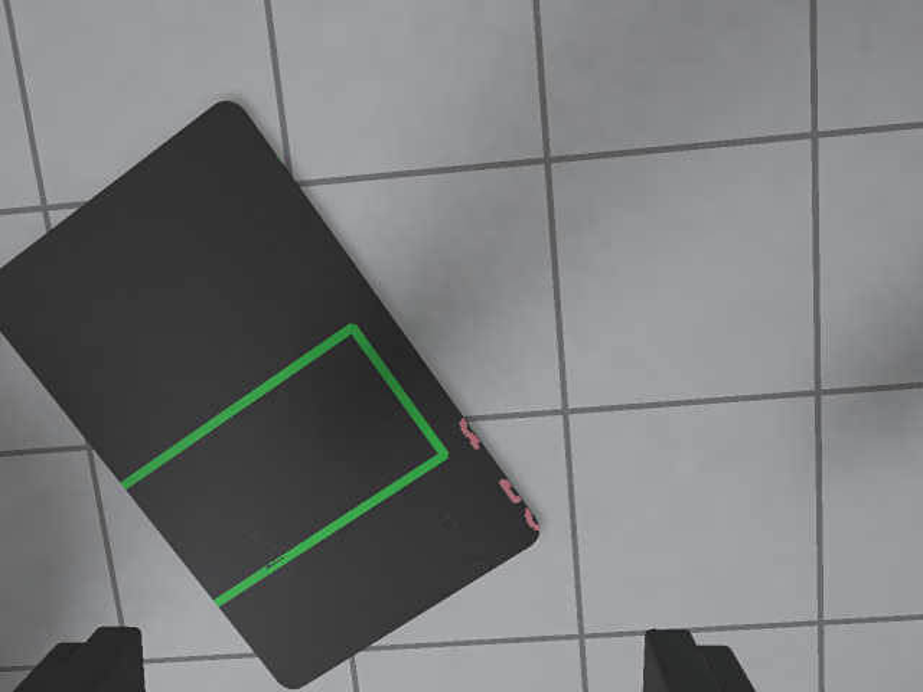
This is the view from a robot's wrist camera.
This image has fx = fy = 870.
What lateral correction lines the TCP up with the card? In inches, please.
Something like 1 in left.

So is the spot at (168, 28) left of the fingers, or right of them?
Left, no doubt.

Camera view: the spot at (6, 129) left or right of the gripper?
Left, as far as I can tell.

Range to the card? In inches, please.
6 in from the camera.

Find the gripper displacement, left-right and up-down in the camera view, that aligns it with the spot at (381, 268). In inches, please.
0 in left and 2 in up in the gripper's frame.

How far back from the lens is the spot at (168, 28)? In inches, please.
Its depth is about 5 in.

